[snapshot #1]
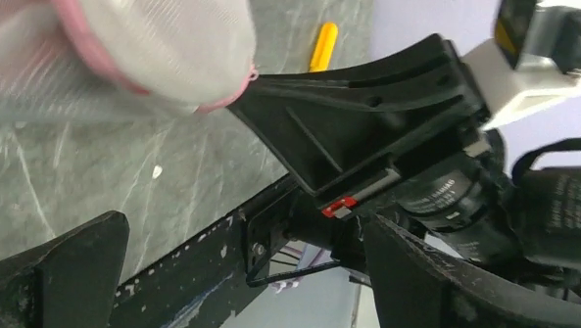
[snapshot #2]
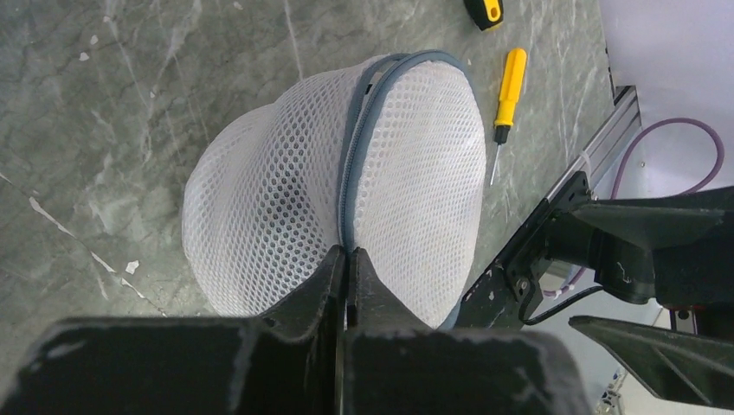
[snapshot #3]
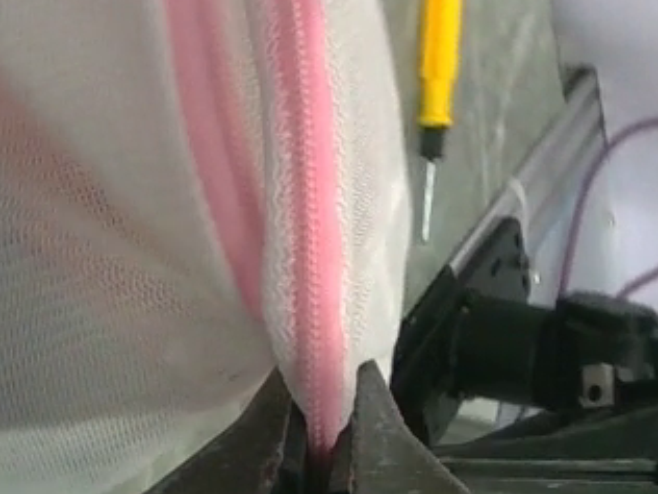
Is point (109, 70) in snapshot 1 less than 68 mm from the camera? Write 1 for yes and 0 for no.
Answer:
0
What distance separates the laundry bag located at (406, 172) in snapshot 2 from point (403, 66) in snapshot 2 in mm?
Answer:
I'd say 51 mm.
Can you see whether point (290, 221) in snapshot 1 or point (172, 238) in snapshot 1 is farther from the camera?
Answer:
Farther: point (290, 221) in snapshot 1
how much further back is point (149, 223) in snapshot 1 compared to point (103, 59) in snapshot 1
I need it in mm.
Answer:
192 mm, approximately.
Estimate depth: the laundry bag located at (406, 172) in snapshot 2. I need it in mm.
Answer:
183 mm or so.
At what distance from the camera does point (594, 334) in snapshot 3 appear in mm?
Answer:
474 mm.
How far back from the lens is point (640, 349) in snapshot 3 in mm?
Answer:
The depth is 458 mm.
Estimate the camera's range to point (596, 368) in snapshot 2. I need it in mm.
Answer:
Estimated at 680 mm.
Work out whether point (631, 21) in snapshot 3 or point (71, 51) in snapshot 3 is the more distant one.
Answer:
Point (631, 21) in snapshot 3 is further away.
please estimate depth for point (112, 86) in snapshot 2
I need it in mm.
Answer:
Around 208 mm.
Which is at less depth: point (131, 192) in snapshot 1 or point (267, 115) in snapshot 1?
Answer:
The closer one is point (267, 115) in snapshot 1.
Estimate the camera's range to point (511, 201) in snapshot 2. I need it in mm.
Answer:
That's 444 mm.
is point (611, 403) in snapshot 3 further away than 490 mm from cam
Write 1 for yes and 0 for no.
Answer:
0
